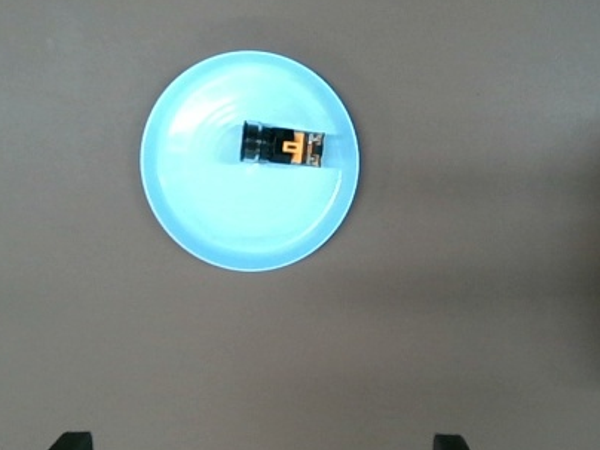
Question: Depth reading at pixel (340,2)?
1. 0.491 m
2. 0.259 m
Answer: 1

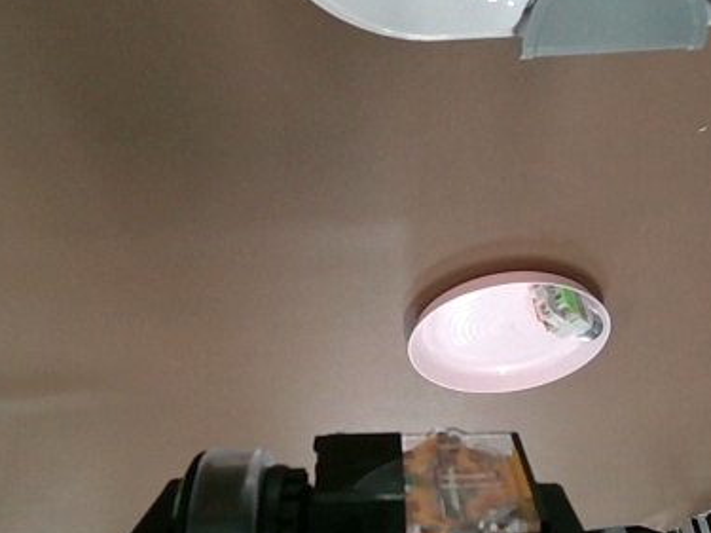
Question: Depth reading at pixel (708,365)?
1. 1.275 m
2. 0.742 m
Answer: 2

